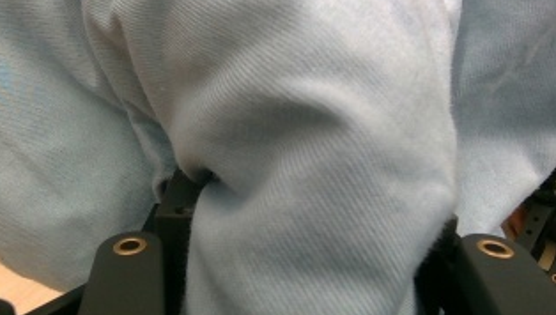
<question>What's the spatial distance between the cloth at (275, 121) and the spot at pixel (486, 278)?</question>
<answer>about 4.3 centimetres</answer>
<question>What's the length of the vector from the spot at pixel (468, 296) to the spot at pixel (176, 220)?</question>
<answer>about 5.3 centimetres</answer>
<question>Measure the straight-line distance from the spot at pixel (108, 160) to the spot at pixel (98, 133).</question>
<answer>about 0.7 centimetres</answer>
<question>Tell me the distance between the camera and the cloth at (275, 121).</question>
<answer>about 6.1 centimetres</answer>
<question>Which is closer to the camera if you compare the spot at pixel (108, 160) and the spot at pixel (223, 294)?</question>
<answer>the spot at pixel (223, 294)</answer>
<question>Depth estimate for the spot at pixel (486, 278), please.</question>
<answer>about 6.5 centimetres</answer>
